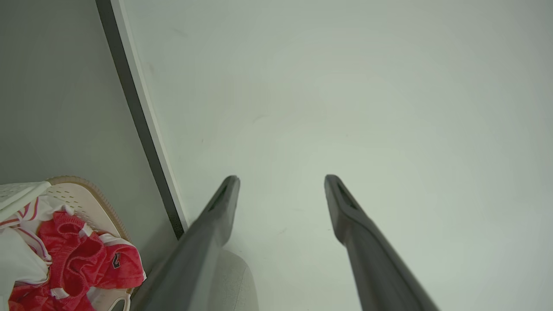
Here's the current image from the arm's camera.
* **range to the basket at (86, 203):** 14.2 in
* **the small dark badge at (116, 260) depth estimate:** 15.8 in
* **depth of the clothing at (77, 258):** 14.0 in
